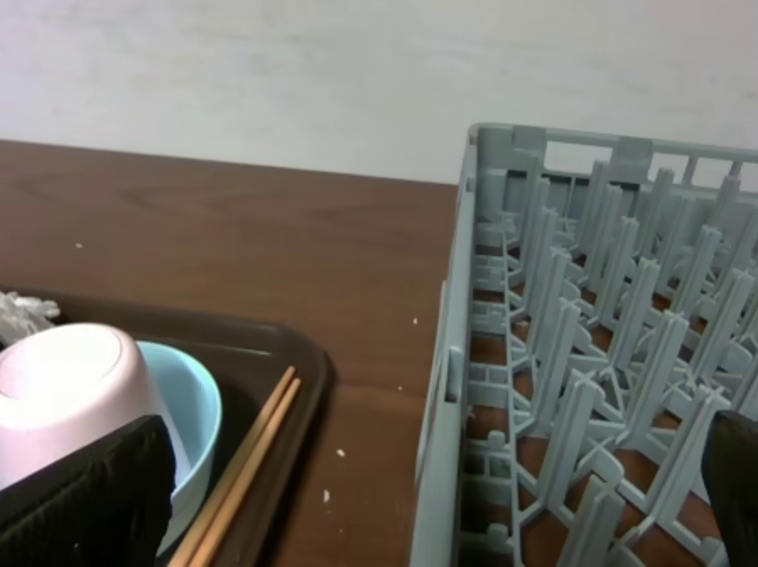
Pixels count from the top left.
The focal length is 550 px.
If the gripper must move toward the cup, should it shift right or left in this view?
left
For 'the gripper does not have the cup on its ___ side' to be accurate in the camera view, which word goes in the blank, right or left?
right
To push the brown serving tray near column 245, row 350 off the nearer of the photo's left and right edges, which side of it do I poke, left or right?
right
